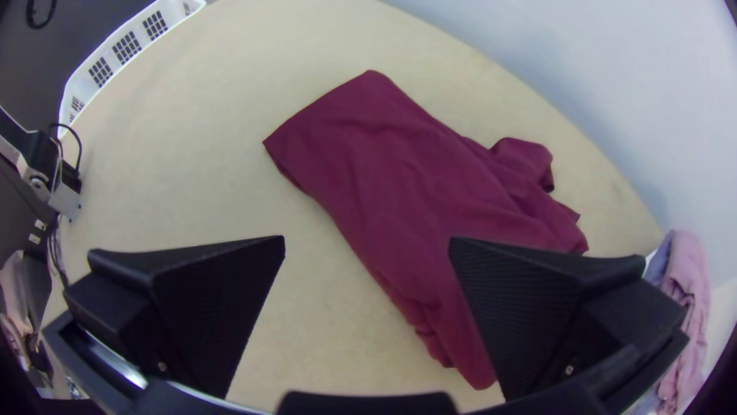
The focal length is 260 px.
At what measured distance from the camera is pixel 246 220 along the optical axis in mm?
240

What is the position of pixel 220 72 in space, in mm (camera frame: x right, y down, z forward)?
(-227, -159, 336)

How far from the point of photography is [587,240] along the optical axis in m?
0.236

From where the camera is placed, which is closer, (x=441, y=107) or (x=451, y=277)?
(x=451, y=277)

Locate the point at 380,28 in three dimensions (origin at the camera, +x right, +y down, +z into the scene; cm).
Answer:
(1.8, -24.4, 38.7)

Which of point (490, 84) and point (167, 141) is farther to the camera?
point (490, 84)

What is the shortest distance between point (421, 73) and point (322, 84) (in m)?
0.133

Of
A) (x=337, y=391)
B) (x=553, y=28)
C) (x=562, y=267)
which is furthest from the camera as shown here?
(x=553, y=28)

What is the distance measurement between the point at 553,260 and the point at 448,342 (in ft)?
0.466

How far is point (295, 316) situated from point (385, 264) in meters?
0.095

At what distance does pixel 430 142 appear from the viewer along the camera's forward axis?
0.800 feet

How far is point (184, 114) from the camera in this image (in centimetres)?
30.0

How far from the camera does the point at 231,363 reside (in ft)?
0.198

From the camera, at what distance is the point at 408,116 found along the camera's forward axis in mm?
261

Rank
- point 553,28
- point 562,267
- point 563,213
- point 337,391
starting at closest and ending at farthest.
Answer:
1. point 562,267
2. point 337,391
3. point 563,213
4. point 553,28

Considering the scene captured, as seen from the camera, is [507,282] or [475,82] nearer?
[507,282]

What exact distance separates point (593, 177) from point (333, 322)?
38.2cm

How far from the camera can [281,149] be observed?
258 mm

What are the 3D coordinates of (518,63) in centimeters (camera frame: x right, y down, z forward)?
(25.3, -19.1, 36.6)

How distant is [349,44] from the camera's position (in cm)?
36.1

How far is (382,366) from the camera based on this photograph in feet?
0.608

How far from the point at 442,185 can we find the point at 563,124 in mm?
266

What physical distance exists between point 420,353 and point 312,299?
10.8 cm
